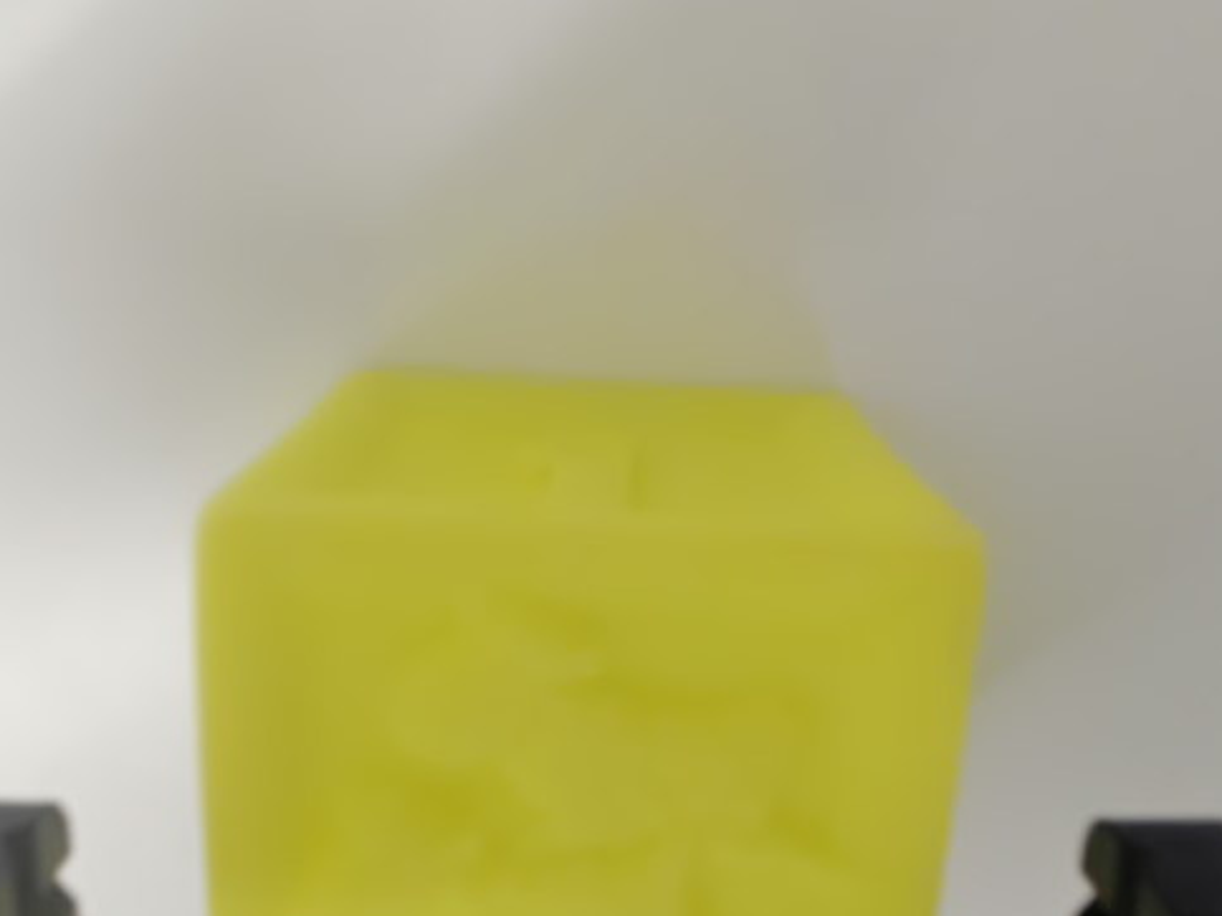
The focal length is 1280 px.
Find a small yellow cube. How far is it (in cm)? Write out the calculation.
Pixel: (585, 669)
Endpoints: (206, 741), (960, 741)
Apparent size = 960 − 206 = 754 px
Physical size ≈ 5.5 cm
Distance = focal length × physical size ÷ apparent size = 1280 × 5.5 ÷ 754 = 9.3 cm
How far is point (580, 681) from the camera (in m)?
0.09
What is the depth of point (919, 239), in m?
0.13
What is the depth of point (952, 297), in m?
0.13
